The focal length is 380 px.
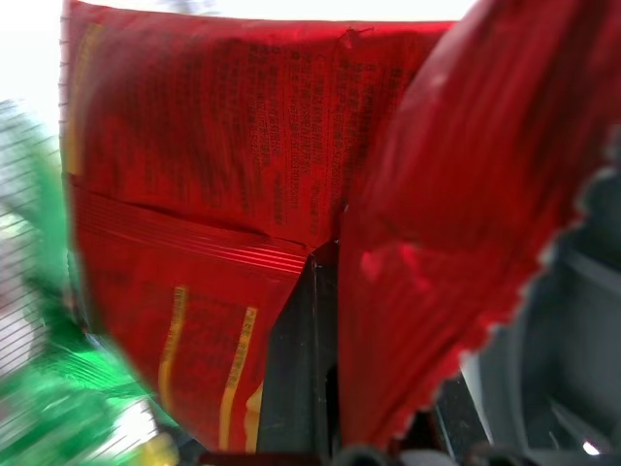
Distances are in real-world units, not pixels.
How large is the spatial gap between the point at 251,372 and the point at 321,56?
0.263ft

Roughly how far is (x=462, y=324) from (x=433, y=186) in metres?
0.034

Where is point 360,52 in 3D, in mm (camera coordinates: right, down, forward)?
(10, -37, 78)

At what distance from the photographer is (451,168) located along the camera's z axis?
8.9 cm

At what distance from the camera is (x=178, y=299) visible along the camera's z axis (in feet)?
0.363

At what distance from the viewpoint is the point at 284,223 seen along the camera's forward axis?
0.101 metres

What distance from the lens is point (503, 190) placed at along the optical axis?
91 millimetres

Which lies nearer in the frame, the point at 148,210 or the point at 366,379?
the point at 366,379

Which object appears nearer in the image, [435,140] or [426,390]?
[426,390]

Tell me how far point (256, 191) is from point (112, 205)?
0.051 metres

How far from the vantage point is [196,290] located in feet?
0.357

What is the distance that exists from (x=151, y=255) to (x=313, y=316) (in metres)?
0.062

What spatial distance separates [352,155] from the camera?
0.087 meters

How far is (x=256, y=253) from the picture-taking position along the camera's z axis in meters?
0.105

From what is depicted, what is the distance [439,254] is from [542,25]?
7.5 centimetres

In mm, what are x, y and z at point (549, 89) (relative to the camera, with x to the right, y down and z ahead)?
(69, -42, 108)

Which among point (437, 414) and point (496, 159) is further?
point (496, 159)

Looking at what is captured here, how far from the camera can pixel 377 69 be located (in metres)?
0.079

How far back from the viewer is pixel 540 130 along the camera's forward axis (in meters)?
0.106

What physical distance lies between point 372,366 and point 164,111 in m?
0.081

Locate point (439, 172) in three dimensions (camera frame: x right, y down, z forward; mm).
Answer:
(30, -15, 90)
